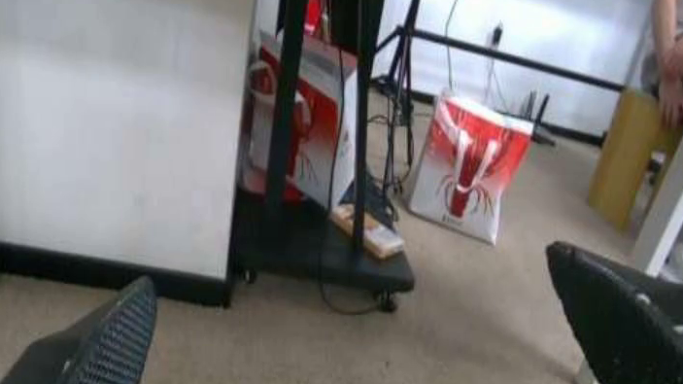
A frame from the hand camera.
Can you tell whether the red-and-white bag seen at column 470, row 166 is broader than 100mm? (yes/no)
Yes

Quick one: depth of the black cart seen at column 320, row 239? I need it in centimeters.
It's 107.3cm away.

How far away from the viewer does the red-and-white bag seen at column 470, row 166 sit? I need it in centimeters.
139.8cm from the camera.

